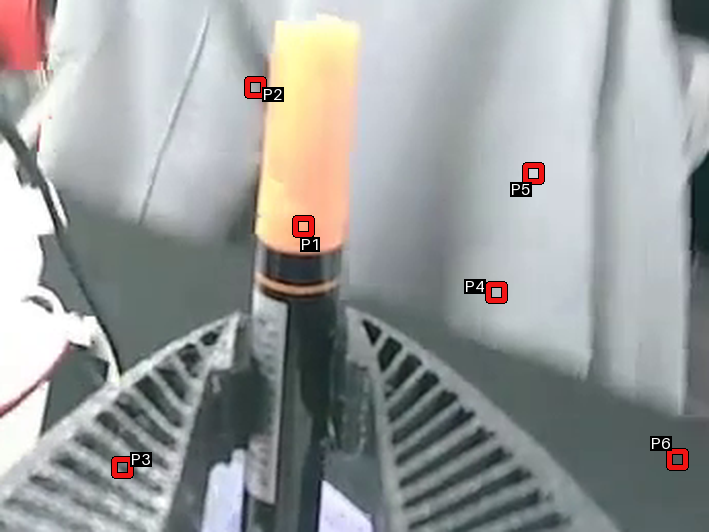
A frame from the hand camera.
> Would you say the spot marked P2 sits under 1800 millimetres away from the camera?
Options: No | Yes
Yes
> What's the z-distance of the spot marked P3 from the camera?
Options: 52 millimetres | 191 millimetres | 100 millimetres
100 millimetres
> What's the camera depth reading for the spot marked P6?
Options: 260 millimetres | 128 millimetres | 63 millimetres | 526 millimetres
526 millimetres
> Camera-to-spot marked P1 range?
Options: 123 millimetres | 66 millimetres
123 millimetres
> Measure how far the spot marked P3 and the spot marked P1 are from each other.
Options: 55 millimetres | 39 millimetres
39 millimetres
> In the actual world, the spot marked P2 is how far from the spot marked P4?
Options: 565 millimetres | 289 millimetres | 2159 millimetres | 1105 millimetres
289 millimetres
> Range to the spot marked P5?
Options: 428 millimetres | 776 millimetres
776 millimetres
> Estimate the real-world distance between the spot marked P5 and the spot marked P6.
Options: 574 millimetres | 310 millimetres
310 millimetres
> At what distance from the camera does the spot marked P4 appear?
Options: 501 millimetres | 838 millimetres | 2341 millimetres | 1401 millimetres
838 millimetres
